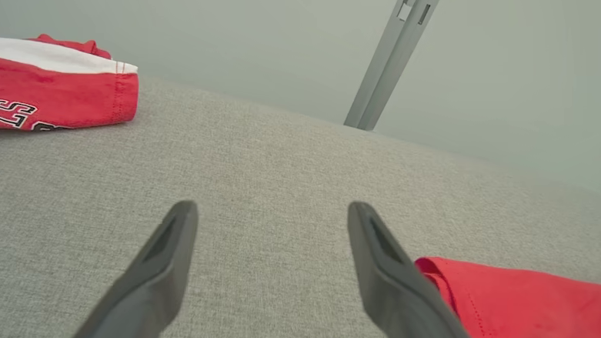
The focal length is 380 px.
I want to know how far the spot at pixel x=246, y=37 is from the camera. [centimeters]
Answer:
66.6 cm, roughly.
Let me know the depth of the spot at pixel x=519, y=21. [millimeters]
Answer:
Estimated at 704 mm.
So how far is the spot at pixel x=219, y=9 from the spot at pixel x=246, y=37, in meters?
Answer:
approx 0.063 m
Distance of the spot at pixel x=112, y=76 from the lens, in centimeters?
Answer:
About 29.5 cm from the camera.
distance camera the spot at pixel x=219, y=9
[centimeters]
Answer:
I'd estimate 63.4 cm.
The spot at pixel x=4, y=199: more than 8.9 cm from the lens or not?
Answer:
yes
